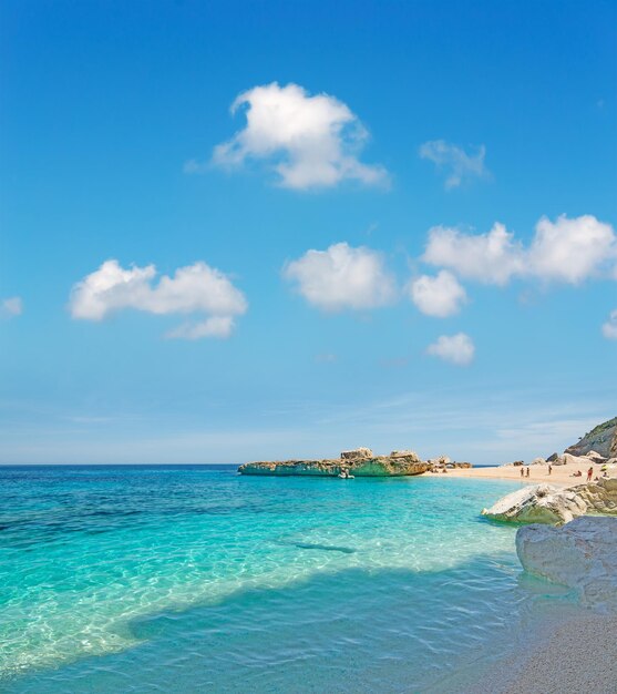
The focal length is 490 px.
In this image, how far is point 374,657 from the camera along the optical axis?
905 cm

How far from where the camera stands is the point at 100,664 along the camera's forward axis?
913 cm

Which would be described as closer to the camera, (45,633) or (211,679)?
(211,679)

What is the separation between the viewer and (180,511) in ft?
118

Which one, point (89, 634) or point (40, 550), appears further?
point (40, 550)

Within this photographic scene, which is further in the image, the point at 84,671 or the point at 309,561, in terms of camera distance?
the point at 309,561

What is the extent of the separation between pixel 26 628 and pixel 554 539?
13.5 metres

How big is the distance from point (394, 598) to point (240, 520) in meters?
18.7

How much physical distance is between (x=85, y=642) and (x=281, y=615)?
4204 millimetres

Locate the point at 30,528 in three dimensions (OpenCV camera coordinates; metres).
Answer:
(-15.29, 9.96, 27.19)

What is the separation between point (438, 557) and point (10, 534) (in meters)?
20.9

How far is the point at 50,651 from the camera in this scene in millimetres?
9820

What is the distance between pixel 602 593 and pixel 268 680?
313 inches

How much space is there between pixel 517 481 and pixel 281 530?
47785 mm

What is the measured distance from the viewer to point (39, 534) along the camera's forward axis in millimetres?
24703

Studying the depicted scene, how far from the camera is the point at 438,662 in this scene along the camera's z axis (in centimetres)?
875

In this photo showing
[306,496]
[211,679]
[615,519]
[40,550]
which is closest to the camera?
[211,679]

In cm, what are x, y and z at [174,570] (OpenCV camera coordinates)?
(-444, 739, 1638)

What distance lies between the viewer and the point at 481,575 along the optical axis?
14852 millimetres

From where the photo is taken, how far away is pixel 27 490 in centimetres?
6334

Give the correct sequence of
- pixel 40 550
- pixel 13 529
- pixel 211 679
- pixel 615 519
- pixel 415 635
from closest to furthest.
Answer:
pixel 211 679 → pixel 415 635 → pixel 615 519 → pixel 40 550 → pixel 13 529

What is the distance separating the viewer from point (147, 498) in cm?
5022

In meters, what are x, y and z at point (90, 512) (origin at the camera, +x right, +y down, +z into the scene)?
(-15.59, 11.83, 35.31)
